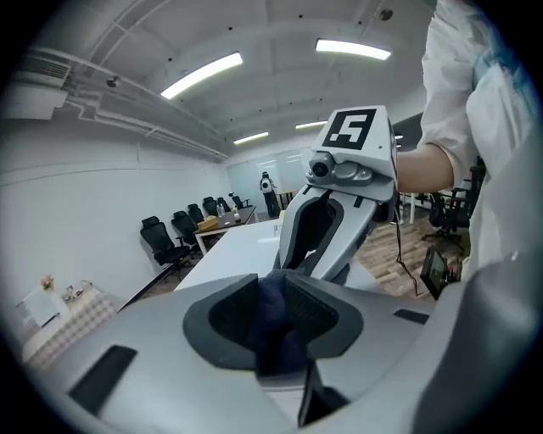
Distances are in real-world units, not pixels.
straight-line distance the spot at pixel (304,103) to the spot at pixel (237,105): 2.30 m
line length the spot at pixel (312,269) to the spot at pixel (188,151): 4.57 m
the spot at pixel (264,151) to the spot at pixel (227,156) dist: 1.56 m
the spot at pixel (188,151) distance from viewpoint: 3.32 m
